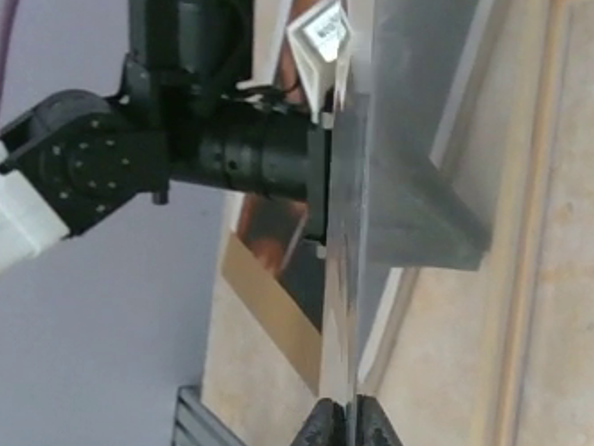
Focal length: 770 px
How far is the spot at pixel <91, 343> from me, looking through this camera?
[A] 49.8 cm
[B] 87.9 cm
B

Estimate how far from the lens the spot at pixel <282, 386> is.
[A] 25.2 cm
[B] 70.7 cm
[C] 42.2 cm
B

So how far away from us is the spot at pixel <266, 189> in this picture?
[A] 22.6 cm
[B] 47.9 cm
B

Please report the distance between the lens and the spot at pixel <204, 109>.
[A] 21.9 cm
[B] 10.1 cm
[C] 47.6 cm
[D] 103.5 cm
C

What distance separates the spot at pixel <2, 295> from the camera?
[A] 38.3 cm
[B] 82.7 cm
B

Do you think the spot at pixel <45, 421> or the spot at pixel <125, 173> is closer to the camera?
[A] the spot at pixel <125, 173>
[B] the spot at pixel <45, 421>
A

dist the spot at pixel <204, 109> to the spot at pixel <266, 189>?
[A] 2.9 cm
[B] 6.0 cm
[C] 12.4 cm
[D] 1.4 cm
B

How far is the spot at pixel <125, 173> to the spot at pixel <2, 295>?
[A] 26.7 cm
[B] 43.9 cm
B

